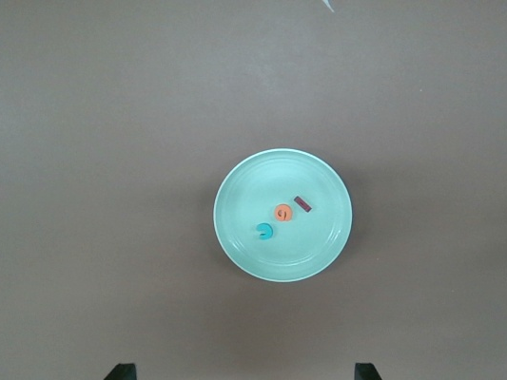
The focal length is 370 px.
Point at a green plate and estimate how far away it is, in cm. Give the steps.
Location: (265, 180)
Opposite edges: (214, 215), (351, 215)
Size in the image = 351 - 214 = 137 px
Physical size ≈ 19.6 cm
Distance = focal length * physical size / size in the image = 370 * 19.6 / 137 = 52.9 cm
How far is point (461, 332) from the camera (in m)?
0.604
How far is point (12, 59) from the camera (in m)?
0.499
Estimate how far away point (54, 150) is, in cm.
53.4
